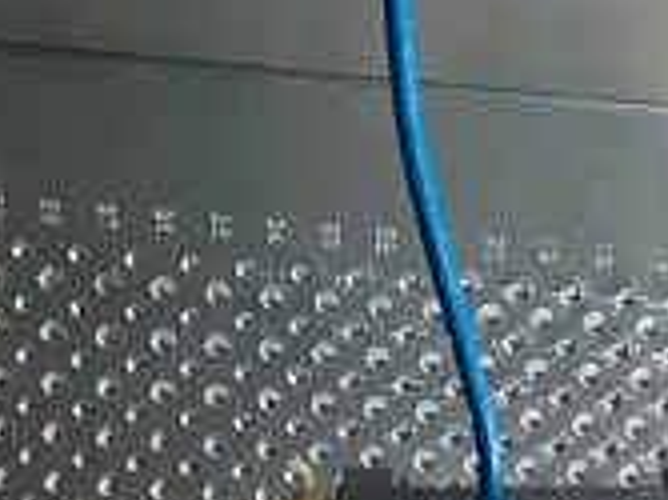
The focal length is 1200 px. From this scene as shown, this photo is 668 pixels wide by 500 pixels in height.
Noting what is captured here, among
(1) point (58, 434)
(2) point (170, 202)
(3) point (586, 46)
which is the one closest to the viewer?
(3) point (586, 46)

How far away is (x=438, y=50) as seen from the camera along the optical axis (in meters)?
0.426

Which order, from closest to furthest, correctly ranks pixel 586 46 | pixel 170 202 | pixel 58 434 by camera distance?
pixel 586 46, pixel 170 202, pixel 58 434

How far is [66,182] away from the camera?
45.3 centimetres

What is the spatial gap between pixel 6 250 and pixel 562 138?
0.672 feet

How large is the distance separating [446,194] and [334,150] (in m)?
0.042

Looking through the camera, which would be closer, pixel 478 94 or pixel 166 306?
pixel 478 94

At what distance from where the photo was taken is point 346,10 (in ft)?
1.402

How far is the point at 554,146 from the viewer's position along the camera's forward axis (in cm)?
42.7

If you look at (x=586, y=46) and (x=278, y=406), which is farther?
(x=278, y=406)

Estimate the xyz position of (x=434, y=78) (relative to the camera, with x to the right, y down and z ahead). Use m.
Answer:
(0.035, -0.060, 0.428)

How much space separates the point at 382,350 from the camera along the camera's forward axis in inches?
17.81

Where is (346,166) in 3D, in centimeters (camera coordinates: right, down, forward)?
(0.5, -3.0, 43.8)

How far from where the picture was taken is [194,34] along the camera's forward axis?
43.6 centimetres

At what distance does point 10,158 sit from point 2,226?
0.082ft

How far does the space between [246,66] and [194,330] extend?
98mm

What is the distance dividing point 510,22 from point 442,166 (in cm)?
5.5

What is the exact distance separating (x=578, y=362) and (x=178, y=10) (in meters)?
0.188

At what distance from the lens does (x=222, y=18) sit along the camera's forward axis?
0.434m

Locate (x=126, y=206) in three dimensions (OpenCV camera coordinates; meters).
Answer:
(-0.073, -0.015, 0.452)

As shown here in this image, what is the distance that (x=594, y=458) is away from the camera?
0.449m

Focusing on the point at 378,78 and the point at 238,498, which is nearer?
the point at 378,78

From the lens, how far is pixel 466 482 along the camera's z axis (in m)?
0.458
